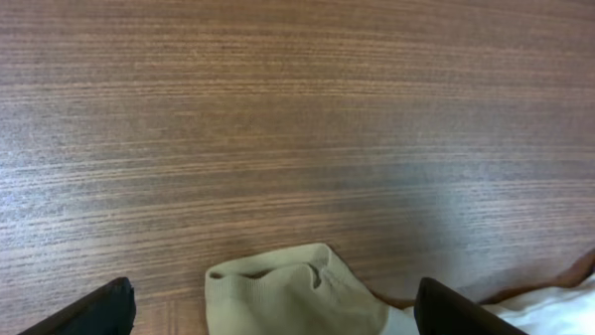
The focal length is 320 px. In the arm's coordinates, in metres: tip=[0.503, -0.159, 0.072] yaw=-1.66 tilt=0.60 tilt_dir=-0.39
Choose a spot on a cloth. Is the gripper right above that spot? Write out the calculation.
Cloth: at (291, 307)
Spot straight below the gripper: (245, 259)
Offset right in the image ≈ 0.026 m
Offset up in the image ≈ -0.026 m
Image right, in the arm's axes = (cos(yaw), sin(yaw)) = (cos(-1.66), sin(-1.66)) = (-0.089, -0.996)
Image up, in the arm's axes = (-sin(yaw), cos(yaw)) = (0.996, -0.089)
Move = offset right × image right + offset up × image up = 0.026 × (-0.089, -0.996) + (-0.026) × (0.996, -0.089) = (-0.028, -0.024) m
New position = tip + move = (0.503, -0.159) + (-0.028, -0.024) = (0.475, -0.183) m
Distance to move = √((-0.028)² + (-0.024)²) = 0.037 m
Lined up (within 0.02 m)? 0.037 ≥ 0.02, so no
